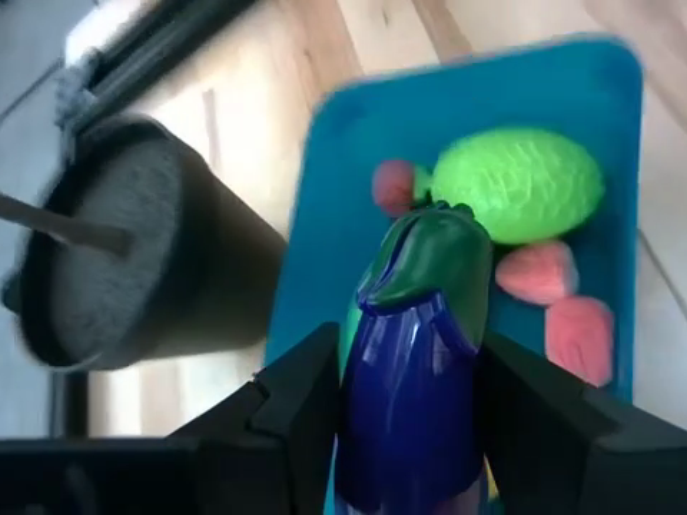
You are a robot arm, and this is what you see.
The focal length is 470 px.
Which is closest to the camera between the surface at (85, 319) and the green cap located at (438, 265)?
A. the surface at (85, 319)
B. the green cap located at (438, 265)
B

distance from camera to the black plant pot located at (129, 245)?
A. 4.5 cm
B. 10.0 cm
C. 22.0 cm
C

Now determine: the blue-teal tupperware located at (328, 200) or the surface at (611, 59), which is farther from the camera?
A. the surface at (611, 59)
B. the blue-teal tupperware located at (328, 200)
B

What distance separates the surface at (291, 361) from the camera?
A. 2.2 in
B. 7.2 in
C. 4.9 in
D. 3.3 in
D

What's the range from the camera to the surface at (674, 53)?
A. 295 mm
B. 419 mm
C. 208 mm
C

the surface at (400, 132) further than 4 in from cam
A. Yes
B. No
A

